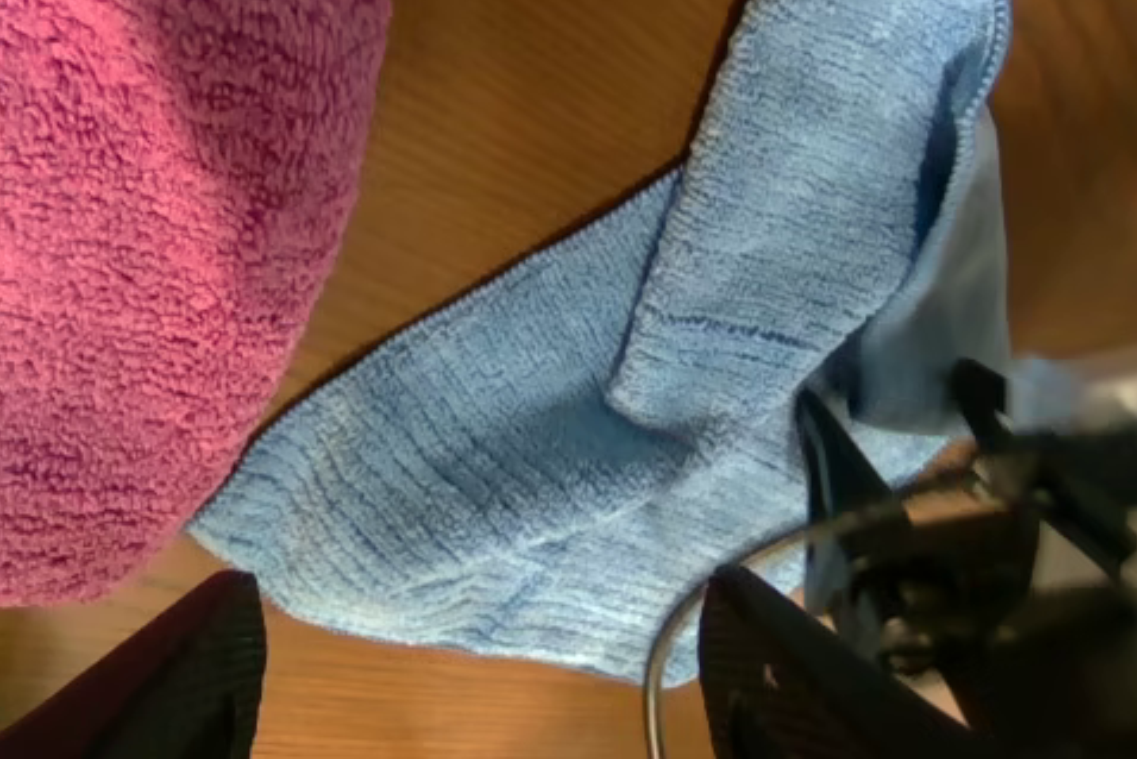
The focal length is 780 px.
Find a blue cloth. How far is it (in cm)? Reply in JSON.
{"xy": [486, 505], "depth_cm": 26.8}
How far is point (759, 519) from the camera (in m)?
0.334
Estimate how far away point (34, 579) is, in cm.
14.2
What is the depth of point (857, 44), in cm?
22.2
